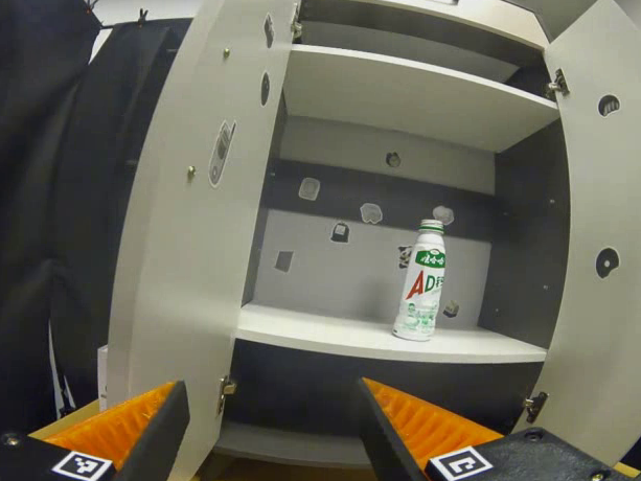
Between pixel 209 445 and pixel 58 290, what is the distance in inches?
29.29

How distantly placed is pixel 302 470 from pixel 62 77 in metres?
1.244

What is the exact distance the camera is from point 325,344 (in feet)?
1.280

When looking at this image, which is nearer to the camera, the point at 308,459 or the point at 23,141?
the point at 308,459

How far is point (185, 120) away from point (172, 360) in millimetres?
166

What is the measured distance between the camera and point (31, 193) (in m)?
0.615

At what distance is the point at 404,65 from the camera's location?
431 millimetres

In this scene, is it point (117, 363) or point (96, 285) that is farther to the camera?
point (96, 285)

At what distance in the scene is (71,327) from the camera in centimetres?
74.8

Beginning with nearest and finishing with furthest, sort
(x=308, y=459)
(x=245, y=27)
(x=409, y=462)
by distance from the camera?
(x=409, y=462), (x=245, y=27), (x=308, y=459)

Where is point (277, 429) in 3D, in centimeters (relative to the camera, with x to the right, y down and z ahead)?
(-5.5, 33.4, 44.2)

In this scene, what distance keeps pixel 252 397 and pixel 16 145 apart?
2.763ft

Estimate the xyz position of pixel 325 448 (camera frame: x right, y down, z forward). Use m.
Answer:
(0.021, 0.350, 0.409)

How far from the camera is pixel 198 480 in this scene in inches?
14.50

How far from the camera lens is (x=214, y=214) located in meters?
0.237

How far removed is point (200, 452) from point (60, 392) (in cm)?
81.0

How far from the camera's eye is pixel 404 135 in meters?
0.695

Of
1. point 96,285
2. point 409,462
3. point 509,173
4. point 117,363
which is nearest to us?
point 409,462

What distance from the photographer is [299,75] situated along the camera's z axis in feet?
1.654

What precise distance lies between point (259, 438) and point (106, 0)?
1.955 metres

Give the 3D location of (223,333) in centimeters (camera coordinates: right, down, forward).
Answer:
(-9.6, 10.8, 31.6)

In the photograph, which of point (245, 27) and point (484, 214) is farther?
point (484, 214)

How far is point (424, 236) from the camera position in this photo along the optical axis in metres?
0.484
